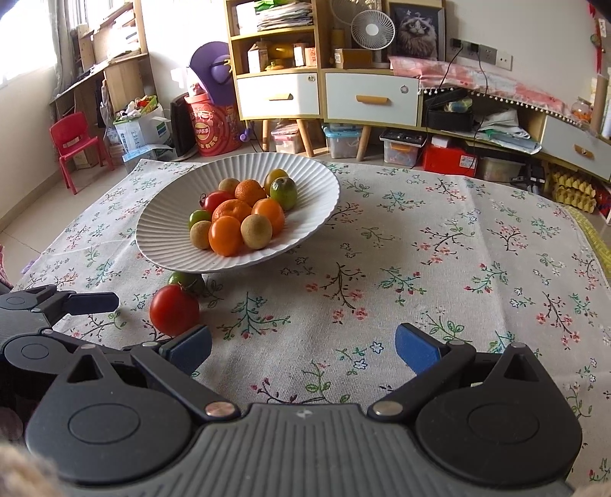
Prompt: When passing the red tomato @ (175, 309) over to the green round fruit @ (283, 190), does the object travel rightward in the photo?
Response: yes

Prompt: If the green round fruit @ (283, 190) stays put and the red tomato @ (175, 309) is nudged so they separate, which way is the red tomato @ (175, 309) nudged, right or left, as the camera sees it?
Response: left

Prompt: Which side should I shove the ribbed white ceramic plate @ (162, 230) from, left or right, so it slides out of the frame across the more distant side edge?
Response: left

